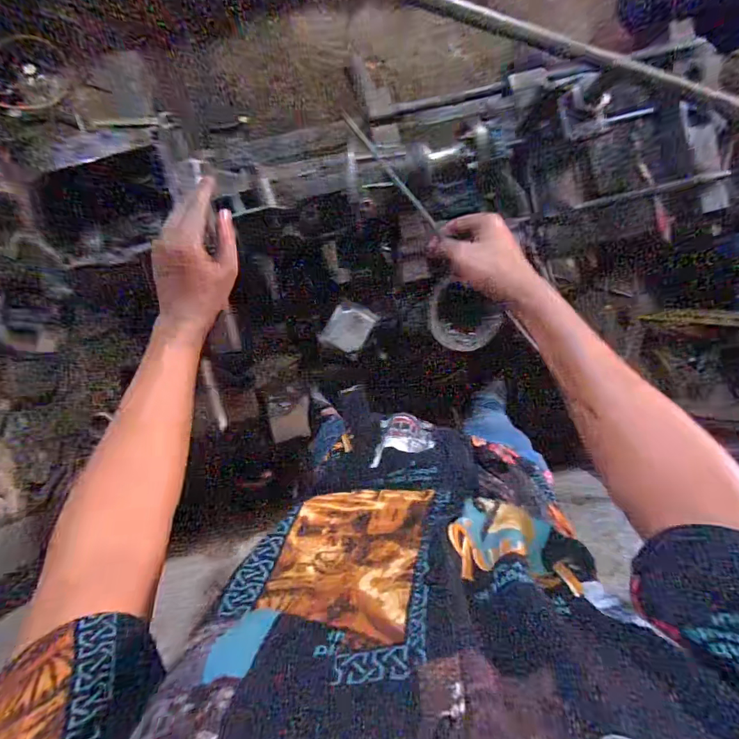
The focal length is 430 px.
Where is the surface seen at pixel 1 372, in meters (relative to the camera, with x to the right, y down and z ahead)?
(-1.021, 0.006, 1.195)

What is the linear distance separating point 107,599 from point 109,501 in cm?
6.5

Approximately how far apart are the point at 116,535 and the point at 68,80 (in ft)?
4.878

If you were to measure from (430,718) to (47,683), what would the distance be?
8.03 inches

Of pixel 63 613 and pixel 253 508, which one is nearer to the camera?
pixel 63 613

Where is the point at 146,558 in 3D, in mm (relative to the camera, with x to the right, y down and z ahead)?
(-169, 144, 328)

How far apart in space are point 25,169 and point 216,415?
3.854 ft

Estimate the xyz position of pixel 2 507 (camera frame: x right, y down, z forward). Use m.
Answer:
(-1.000, 0.376, 1.177)

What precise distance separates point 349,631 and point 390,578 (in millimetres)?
48

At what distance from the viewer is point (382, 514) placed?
13.30 inches

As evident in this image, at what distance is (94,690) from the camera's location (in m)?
0.238

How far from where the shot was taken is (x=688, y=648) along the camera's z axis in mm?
208

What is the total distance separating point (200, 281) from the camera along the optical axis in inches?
16.60

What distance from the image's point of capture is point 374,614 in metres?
0.244

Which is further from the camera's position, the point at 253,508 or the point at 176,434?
the point at 253,508

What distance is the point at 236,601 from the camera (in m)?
0.278

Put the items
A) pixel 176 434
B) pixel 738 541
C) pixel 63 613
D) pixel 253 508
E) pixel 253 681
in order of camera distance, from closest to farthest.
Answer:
pixel 253 681 < pixel 738 541 < pixel 63 613 < pixel 176 434 < pixel 253 508

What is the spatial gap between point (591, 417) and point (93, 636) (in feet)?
1.228

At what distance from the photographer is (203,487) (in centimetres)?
72.7

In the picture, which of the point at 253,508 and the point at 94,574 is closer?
the point at 94,574

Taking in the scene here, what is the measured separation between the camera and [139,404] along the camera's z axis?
0.361 meters

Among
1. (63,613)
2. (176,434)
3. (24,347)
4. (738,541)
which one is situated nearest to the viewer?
(738,541)

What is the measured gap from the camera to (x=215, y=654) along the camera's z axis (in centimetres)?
22.8
